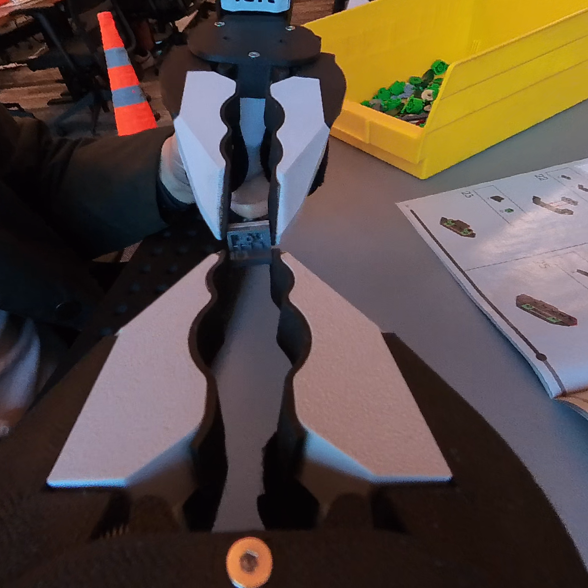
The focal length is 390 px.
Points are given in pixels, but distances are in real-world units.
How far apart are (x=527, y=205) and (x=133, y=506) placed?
14.24 inches

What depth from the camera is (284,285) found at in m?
0.121

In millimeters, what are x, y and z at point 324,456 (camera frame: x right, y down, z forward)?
(5, 28, 69)

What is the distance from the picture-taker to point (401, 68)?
51.6 centimetres

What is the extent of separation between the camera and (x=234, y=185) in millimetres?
215

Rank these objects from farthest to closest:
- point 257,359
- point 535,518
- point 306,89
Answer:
point 257,359 > point 306,89 > point 535,518

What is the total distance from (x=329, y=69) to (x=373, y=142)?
0.180 metres

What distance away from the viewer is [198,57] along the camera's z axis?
19.8 centimetres

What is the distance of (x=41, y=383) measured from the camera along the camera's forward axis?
276mm

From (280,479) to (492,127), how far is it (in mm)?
358

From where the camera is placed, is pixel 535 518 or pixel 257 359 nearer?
pixel 535 518

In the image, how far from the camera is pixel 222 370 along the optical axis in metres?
0.247

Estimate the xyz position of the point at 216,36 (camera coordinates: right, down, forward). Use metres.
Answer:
(-0.043, -0.140, 0.208)

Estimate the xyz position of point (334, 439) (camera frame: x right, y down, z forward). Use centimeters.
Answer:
(0.7, 2.6, 7.1)

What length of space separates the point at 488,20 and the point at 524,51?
0.254 m

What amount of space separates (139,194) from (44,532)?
293 millimetres

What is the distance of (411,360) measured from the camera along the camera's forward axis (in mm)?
91

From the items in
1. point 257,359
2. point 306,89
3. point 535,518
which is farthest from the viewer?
point 257,359

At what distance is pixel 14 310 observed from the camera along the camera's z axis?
0.255m

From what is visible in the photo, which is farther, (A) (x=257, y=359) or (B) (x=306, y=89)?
(A) (x=257, y=359)

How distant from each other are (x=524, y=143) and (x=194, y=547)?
0.457 meters

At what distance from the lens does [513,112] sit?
38.4 cm
